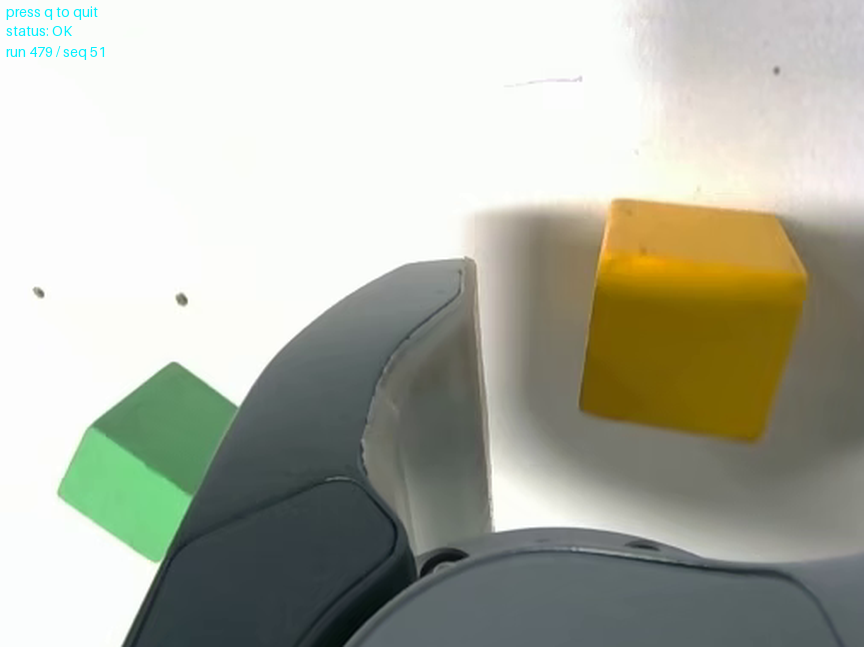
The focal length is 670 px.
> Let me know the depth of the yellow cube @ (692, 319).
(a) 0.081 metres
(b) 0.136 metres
(b) 0.136 metres
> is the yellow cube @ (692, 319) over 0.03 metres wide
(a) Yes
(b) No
(a) Yes
